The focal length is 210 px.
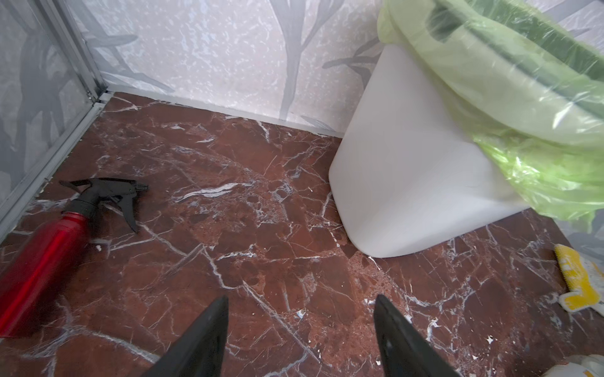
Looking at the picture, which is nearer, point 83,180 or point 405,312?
point 83,180

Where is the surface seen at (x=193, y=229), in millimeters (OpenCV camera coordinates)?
(-162, 59, 320)

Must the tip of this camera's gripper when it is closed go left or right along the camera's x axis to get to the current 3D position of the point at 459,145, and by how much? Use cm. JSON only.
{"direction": "right", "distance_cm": 13.0}

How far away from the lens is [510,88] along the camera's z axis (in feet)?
0.413

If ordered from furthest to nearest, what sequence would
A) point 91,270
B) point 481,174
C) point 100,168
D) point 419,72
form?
point 100,168
point 91,270
point 419,72
point 481,174

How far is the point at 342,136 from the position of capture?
1.742 ft

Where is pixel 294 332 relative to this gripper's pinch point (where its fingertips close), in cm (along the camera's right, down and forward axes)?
(-0.8, 13.2, 19.1)

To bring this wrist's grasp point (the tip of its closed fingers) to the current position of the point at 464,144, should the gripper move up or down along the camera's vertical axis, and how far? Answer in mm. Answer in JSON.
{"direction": "up", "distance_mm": 83}

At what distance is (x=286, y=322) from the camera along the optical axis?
0.288 metres

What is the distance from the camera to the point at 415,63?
204 millimetres

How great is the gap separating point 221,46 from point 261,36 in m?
0.078

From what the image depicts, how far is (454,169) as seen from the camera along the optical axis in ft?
0.601

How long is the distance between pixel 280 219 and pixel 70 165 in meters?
0.328

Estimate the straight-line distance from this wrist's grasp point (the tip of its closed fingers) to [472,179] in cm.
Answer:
17.8

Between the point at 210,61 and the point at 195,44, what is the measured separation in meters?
0.036

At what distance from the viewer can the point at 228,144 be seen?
0.422 m

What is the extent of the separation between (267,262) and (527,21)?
477mm

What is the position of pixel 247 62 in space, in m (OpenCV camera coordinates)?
(-0.107, -0.235, 0.423)

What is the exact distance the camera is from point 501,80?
128 mm

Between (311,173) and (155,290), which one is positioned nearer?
(155,290)

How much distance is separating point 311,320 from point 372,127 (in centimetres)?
26.1

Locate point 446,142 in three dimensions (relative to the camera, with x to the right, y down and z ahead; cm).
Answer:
(12.5, -3.7, 18.2)

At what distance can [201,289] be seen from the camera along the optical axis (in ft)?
0.927

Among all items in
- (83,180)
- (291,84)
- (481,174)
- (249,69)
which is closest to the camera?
(481,174)

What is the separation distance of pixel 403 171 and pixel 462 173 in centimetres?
5.8

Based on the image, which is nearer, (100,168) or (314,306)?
(314,306)

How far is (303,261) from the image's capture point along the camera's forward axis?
1.112 ft
